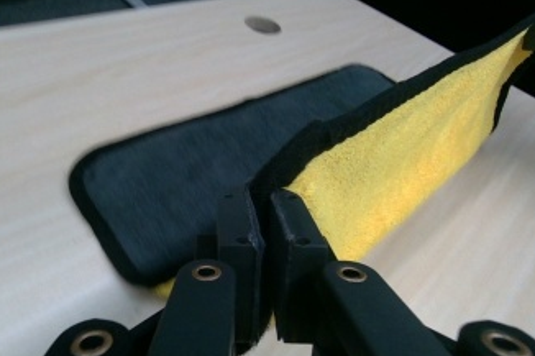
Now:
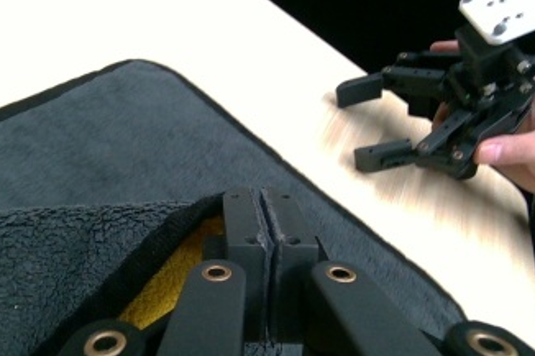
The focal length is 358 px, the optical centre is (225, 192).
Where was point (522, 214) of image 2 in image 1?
out of view
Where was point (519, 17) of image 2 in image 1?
out of view
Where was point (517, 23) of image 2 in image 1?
out of view
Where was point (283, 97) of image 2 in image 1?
hidden
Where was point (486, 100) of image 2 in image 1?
out of view
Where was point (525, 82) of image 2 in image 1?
out of view
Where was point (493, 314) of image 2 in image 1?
out of view
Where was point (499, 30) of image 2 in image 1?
out of view
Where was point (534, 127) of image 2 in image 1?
out of view
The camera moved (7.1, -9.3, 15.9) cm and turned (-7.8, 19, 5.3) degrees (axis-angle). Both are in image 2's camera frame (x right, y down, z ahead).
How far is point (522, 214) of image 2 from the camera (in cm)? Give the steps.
Match in image 1: out of view, so can't triangulate
Estimated depth ≈ 35.5 cm
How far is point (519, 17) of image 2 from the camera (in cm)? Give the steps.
Match in image 1: out of view, so can't triangulate
Estimated depth ≈ 22.1 cm
